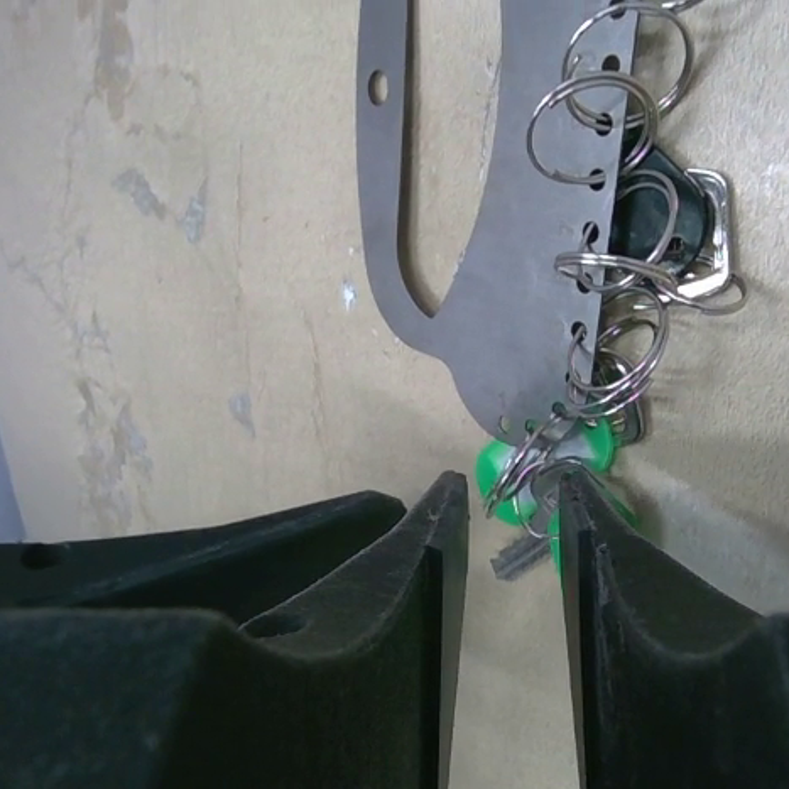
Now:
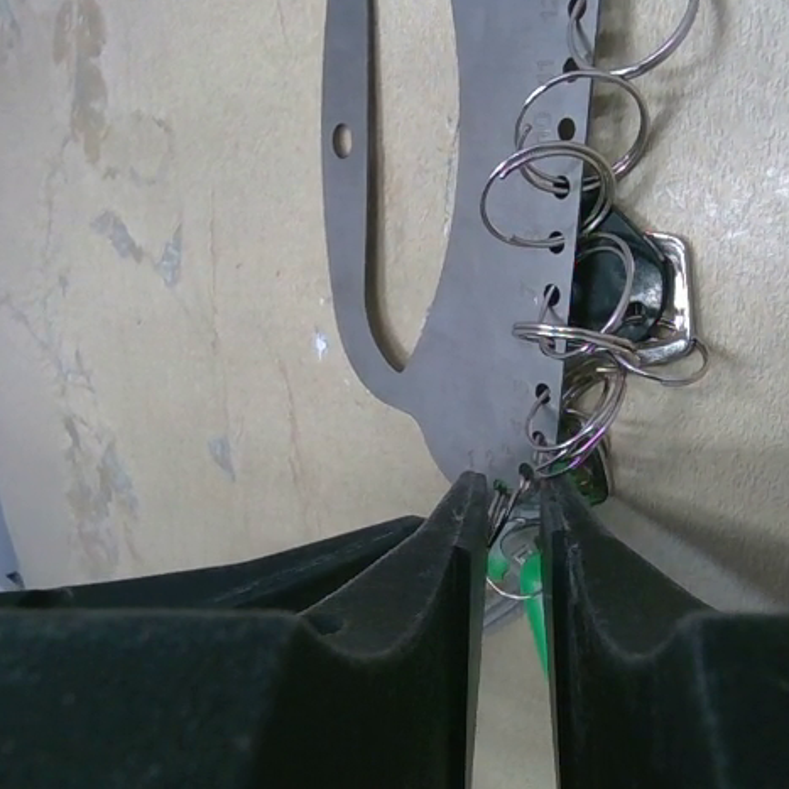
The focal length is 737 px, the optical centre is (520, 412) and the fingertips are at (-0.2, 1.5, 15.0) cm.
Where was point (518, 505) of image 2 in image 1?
[549, 446]
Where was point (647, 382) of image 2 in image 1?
[687, 312]
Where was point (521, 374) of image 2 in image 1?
[556, 312]
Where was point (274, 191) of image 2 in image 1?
[305, 142]
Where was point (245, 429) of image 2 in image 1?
[267, 384]
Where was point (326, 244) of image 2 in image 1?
[358, 192]
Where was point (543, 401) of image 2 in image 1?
[578, 340]
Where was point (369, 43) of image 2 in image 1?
out of view
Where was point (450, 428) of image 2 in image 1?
[481, 371]
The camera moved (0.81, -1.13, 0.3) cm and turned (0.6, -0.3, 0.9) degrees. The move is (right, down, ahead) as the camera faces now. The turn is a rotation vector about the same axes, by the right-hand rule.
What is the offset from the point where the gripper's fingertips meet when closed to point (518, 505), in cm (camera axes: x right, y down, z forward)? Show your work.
Same point in image 1: (549, 446)
Lens distortion: small
Corrected for the turn = (549, 446) rotated by (-0.6, 0.3, -0.9) degrees = (553, 453)
Shift in y = 453 - 505 = -52 px
Pixels from centre = 453 - 412 = 41 px
Depth = (focal length * move down - pixels from centre * move ahead) / shift = (737 * (-1.13) - 41 * 0.3) / (-52) = (-832.81 - 12.3) / (-52) = -845.11 / (-52) = 16.3 cm
Right of the camera = (x - centre x) * depth / focal length = (518 - 520) * 16.3 / 737 = 0.0 cm
Down from the camera = (y - centre y) * depth / focal length = (505 - 412) * 16.3 / 737 = 2.1 cm
From the fingertips = (right, down, depth) - fingertips = (0.0, 2.1, 16.3) - (-0.2, 1.5, 15.0) = (0.2, 0.6, 1.3) cm
Would the fingertips close on that exact spot? maybe
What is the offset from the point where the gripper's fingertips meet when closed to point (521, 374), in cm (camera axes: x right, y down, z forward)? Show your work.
Same point in image 1: (556, 312)
Lens distortion: small
Corrected for the turn = (556, 312) rotated by (-0.6, 0.3, -0.9) degrees = (558, 319)
Shift in y = 319 - 374 = -55 px
Pixels from centre = 319 - 412 = -93 px
Depth = (focal length * move down - pixels from centre * move ahead) / shift = (737 * (-1.13) - (-93) * 0.3) / (-55) = (-832.81 - (-27.9)) / (-55) = -804.91 / (-55) = 14.6 cm
Right of the camera = (x - centre x) * depth / focal length = (521 - 520) * 14.6 / 737 = 0.0 cm
Down from the camera = (y - centre y) * depth / focal length = (374 - 412) * 14.6 / 737 = -0.8 cm
From the fingertips = (right, down, depth) - fingertips = (0.0, -0.8, 14.6) - (-0.2, 1.5, 15.0) = (0.2, -2.3, -0.4) cm
Would the fingertips close on that exact spot? no
